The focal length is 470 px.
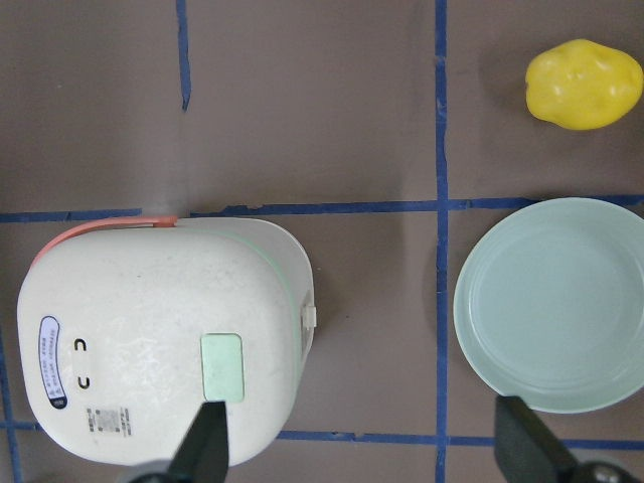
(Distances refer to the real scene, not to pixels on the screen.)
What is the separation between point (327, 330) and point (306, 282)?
0.314ft

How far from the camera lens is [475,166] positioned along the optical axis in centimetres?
43.4

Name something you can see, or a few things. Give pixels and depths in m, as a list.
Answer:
- yellow toy [584, 83]: 0.371 m
- cooker [151, 332]: 0.292 m

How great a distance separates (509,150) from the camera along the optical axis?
1.407ft

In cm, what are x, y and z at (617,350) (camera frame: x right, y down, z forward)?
(27.2, 10.6, 43.6)

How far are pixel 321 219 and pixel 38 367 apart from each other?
0.855ft

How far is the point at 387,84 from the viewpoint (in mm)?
433

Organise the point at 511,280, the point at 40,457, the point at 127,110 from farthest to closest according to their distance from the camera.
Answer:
the point at 40,457 > the point at 127,110 > the point at 511,280

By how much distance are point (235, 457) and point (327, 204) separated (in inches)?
9.43

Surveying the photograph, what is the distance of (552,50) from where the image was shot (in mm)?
383

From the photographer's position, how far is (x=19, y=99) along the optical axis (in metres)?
0.476

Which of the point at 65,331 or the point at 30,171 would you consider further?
the point at 30,171

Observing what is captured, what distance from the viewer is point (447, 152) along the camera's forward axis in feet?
1.428

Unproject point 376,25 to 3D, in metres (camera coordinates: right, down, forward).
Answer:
(0.045, -0.195, 0.427)

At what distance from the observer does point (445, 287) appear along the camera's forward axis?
454 mm

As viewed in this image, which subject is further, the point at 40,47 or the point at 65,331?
the point at 40,47

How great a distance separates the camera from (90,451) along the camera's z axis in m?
0.312

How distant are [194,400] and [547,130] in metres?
0.371
